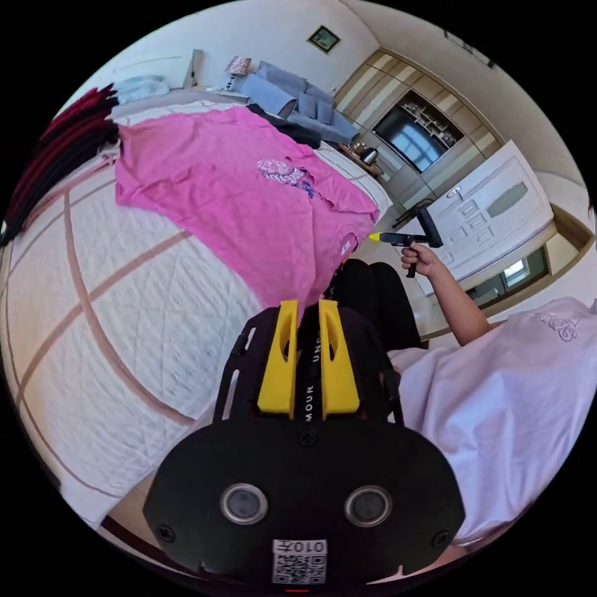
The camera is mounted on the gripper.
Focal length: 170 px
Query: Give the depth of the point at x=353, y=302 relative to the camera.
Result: 36.6 centimetres
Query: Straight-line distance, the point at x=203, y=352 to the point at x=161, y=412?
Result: 7.8 centimetres
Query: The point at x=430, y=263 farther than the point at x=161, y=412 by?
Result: 25.6 centimetres
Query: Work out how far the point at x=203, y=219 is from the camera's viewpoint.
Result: 17.3 centimetres
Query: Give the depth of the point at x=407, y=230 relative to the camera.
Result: 158.4 centimetres
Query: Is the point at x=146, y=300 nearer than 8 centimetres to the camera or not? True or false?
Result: false
